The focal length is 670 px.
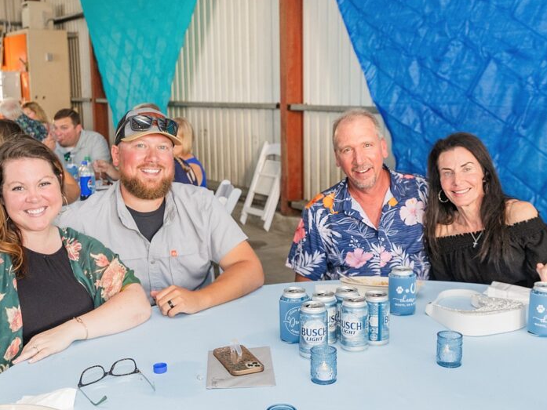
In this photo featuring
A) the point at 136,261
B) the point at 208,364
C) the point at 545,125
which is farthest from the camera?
the point at 545,125

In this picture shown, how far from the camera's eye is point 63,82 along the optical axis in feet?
38.1

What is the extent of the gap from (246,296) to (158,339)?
47 cm

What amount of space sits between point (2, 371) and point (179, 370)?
55 cm

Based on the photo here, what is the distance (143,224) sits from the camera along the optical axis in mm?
2533

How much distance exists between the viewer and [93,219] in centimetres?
247

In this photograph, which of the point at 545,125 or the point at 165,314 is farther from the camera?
the point at 545,125

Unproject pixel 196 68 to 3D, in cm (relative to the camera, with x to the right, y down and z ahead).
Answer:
(-99, -175, 864)

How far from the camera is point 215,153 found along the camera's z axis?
27.6ft

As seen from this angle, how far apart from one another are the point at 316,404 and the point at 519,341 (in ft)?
2.21

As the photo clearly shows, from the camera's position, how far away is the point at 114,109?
8.34m

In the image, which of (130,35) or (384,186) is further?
(130,35)

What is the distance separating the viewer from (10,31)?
514 inches

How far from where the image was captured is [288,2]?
6.63 m

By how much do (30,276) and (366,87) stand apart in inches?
184

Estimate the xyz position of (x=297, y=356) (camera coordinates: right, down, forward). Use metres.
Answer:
(0.06, 0.39, 1.71)

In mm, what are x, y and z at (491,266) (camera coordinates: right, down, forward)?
(786, 225, 2463)

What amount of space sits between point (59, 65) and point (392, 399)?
36.9ft

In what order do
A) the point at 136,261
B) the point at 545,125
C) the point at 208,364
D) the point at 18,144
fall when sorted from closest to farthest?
the point at 208,364, the point at 18,144, the point at 136,261, the point at 545,125

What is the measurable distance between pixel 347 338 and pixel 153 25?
6.36 metres

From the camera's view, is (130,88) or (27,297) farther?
(130,88)

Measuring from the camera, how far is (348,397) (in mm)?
1458

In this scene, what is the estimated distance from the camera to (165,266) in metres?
2.50
